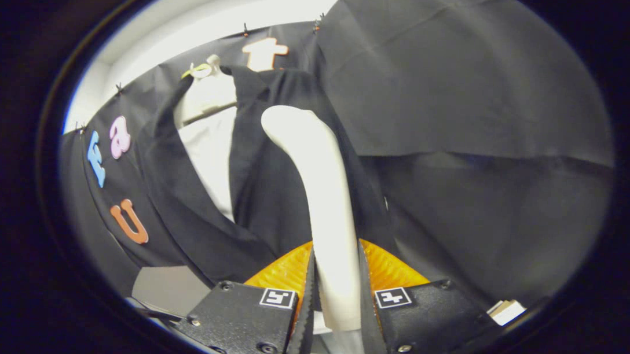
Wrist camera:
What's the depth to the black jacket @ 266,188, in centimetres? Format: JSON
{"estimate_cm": 28.9}

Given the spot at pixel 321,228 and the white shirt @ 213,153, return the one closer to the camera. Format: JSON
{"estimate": "spot at pixel 321,228"}

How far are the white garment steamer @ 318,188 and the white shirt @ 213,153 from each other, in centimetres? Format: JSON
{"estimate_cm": 23.0}

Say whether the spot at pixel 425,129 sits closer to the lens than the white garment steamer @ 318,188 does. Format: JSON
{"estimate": false}

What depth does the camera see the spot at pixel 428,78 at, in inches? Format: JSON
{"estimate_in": 12.4}

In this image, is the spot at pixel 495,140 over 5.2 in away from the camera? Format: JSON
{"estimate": true}

